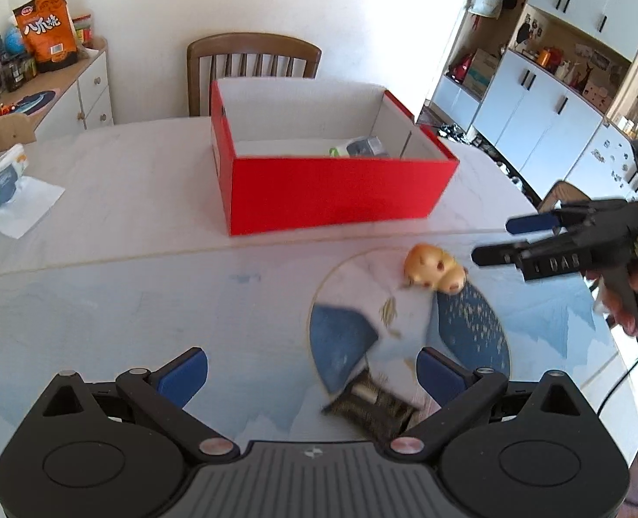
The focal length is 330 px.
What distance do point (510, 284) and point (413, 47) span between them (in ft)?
3.648

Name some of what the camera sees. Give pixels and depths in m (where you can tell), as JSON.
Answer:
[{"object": "red box", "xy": [333, 191], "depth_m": 0.345}, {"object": "wooden chair", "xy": [255, 44], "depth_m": 0.897}, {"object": "loose tissue", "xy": [2, 191]}, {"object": "dark rough block", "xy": [369, 407], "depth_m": 0.236}, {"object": "orange squishy toy", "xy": [435, 269], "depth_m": 0.338}, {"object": "tissue pack", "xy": [359, 147], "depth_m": 0.429}]

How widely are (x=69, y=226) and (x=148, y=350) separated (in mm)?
205

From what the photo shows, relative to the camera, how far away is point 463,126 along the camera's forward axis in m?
2.502

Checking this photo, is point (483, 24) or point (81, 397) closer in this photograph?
point (81, 397)

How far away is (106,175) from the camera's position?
1.235 ft

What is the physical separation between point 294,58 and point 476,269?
942mm

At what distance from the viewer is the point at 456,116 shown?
254.5 cm

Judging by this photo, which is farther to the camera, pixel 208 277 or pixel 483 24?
pixel 483 24

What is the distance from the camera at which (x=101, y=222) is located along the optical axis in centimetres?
32.7

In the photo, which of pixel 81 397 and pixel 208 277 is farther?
pixel 208 277

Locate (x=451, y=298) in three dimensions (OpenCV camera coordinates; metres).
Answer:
(0.159, 0.046, 0.367)

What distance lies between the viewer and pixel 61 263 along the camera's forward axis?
11.00 inches

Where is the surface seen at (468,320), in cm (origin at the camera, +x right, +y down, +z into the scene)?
(17.7, 7.1, 35.2)

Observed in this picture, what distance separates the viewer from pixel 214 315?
0.952ft

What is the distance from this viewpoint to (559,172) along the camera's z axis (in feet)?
5.595

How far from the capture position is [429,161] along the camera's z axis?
13.67 inches

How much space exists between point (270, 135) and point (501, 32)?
282.1cm
